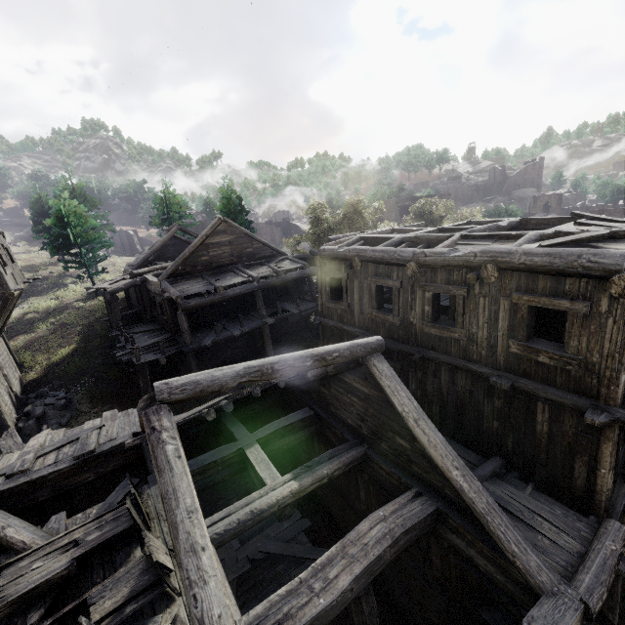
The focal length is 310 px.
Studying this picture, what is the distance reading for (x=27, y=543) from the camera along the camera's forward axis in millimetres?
5961

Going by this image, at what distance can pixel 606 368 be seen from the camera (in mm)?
5957

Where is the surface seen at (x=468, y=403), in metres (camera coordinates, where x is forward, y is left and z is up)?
(8.54, -4.26, -2.50)

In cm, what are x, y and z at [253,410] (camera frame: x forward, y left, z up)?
(1130, 214, -355)

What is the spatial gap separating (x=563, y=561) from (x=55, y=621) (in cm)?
829

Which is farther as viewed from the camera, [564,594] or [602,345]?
[602,345]

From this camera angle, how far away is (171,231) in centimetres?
2592

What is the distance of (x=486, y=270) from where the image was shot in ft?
23.8

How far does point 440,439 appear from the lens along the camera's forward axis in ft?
20.7

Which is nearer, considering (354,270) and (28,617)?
(28,617)

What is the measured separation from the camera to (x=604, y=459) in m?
6.36

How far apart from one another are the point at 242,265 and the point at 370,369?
578 inches

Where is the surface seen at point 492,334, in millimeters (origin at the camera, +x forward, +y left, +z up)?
(7574, -4367, -533)

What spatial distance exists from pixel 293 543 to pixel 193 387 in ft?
28.1

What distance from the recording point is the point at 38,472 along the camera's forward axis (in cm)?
825

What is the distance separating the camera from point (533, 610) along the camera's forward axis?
15.0ft

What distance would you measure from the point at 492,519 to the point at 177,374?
1795 centimetres

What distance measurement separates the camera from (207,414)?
8.22 meters

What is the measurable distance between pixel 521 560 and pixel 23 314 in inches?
1438

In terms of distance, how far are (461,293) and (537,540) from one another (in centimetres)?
518

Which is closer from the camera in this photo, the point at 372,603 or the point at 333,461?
the point at 372,603

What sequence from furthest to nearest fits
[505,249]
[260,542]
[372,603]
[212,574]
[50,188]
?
[50,188] > [260,542] > [505,249] > [372,603] > [212,574]

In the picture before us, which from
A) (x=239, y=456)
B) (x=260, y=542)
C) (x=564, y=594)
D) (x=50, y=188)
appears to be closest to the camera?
(x=564, y=594)
